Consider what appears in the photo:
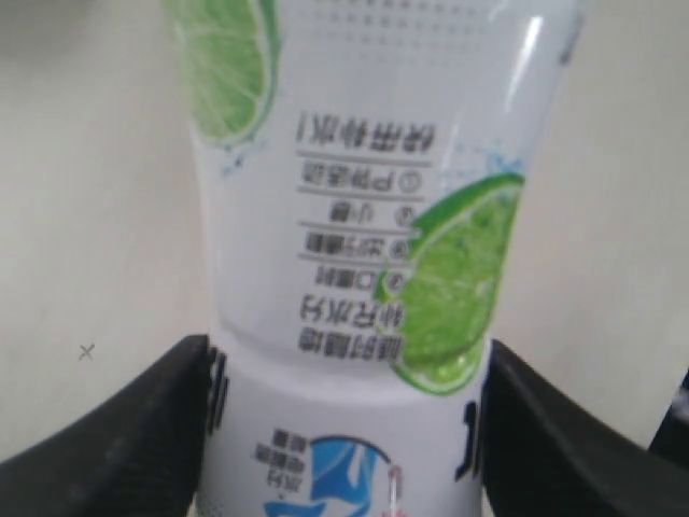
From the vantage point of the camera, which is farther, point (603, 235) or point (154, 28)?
point (603, 235)

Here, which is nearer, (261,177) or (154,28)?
(261,177)

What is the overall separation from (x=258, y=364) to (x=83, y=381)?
0.223 meters

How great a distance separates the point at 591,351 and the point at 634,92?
0.156 m

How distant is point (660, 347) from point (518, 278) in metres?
0.103

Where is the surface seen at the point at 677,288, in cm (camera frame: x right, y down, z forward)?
(20.4, 3.3, 32.6)

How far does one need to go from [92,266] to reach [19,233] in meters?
0.036

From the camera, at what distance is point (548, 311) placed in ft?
1.019

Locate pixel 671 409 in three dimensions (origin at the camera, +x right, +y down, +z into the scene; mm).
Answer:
(202, 108, 330)

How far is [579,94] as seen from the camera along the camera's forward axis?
31.2 cm

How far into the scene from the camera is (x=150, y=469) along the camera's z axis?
8.2cm

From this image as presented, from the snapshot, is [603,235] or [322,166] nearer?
[322,166]

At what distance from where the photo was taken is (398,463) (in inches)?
3.31

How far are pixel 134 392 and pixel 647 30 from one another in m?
0.346

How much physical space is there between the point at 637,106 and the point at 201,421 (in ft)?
1.039

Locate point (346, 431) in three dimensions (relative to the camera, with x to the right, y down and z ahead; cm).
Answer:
(0.1, 3.0, 8.1)

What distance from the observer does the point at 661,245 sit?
1.061ft

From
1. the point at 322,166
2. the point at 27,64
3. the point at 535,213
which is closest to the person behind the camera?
the point at 322,166

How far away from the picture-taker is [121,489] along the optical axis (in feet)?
0.231

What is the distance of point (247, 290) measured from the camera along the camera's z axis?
0.263 ft

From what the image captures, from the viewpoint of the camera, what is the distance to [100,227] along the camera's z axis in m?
0.266

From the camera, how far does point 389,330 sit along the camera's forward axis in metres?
0.078

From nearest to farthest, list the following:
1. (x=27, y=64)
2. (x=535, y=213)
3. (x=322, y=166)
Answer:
(x=322, y=166), (x=27, y=64), (x=535, y=213)
